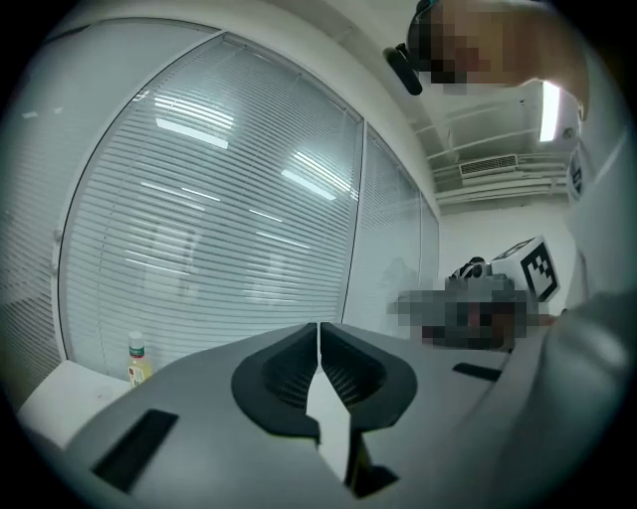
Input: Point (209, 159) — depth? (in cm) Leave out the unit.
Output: 35.6
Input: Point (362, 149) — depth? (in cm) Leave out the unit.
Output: 80.3
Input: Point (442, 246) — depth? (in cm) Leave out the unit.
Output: 190.4
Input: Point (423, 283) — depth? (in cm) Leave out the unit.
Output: 141.0
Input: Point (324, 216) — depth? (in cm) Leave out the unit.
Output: 63.4
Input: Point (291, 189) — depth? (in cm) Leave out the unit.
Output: 53.6
